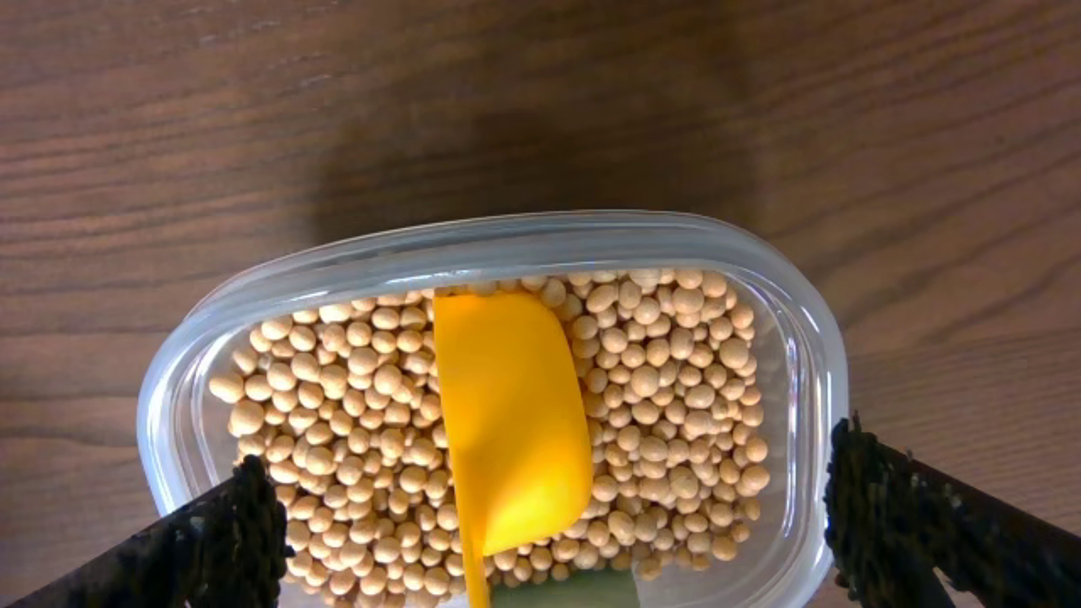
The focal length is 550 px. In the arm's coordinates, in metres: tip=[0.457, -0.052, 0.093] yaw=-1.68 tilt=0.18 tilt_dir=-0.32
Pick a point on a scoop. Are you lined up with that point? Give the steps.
Scoop: at (509, 380)
Going straight down, the gripper lands at: (529, 408)
Offset right in the picture: about -0.005 m
Offset up in the picture: about 0.007 m
Picture right, in the arm's axes = (cos(yaw), sin(yaw)) = (cos(-1.68), sin(-1.68)) = (-0.109, -0.994)
Picture up, in the arm's axes = (-sin(yaw), cos(yaw)) = (0.994, -0.109)
Move = offset right * picture right + offset up * picture up = -0.005 * (-0.109, -0.994) + 0.007 * (0.994, -0.109) = (0.008, 0.004) m
Target = tip + move = (0.457, -0.052) + (0.008, 0.004) = (0.465, -0.048) m
Distance to move = sqrt(0.008^2 + 0.004^2) = 0.009 m
Lined up (within 0.02 m)? 0.009 < 0.02, so yes
